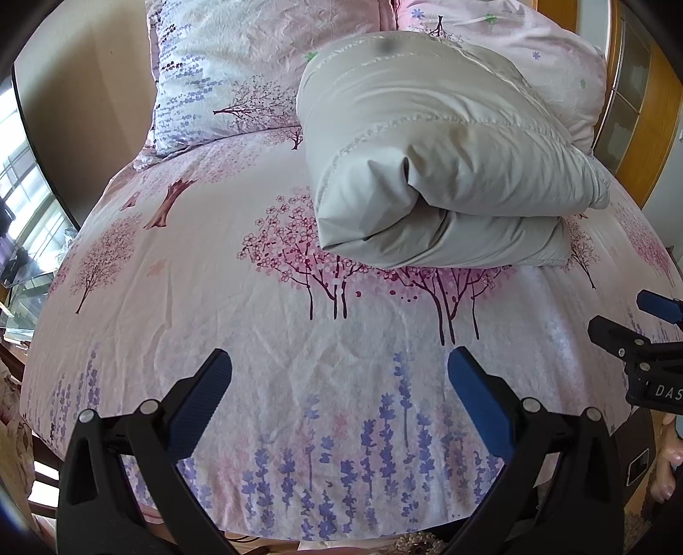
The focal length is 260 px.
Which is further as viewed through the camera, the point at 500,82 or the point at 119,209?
the point at 119,209

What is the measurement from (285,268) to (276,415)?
0.370ft

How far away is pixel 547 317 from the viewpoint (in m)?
0.168

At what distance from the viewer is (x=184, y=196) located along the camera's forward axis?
28.4 centimetres

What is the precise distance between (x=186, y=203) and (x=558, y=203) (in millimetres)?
364

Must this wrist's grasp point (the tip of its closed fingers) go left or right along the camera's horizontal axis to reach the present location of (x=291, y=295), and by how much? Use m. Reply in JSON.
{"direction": "left", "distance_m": 0.035}

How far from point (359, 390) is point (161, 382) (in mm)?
143

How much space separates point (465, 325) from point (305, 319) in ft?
0.376

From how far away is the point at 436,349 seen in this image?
162mm

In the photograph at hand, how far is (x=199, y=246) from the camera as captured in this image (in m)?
0.228

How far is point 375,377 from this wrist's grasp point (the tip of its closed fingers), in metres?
0.042

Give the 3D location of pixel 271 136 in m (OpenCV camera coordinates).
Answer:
(-0.108, -0.227, 0.366)

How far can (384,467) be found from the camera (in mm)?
119

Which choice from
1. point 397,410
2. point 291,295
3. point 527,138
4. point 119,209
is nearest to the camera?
point 527,138

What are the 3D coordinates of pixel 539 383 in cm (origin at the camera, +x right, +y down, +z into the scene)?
(14.5, 7.6, 13.8)

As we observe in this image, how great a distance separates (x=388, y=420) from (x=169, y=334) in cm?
17.1

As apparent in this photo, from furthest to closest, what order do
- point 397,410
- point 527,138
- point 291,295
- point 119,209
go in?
point 119,209 > point 291,295 > point 397,410 > point 527,138

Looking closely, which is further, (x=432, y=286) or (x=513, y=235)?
(x=432, y=286)

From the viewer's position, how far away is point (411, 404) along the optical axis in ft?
0.465

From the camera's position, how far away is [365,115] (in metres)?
0.113

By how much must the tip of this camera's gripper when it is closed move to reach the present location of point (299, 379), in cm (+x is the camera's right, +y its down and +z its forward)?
(-2.4, 2.7, 2.3)

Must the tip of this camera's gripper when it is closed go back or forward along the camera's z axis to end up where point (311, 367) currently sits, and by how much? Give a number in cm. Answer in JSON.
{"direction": "forward", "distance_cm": 2.8}

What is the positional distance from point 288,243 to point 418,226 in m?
0.122

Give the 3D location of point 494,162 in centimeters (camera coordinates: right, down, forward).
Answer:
(7.1, -5.4, 9.7)

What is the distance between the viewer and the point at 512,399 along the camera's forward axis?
0.217 ft

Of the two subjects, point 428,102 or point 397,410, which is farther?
point 397,410

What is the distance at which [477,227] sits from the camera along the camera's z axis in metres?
0.148
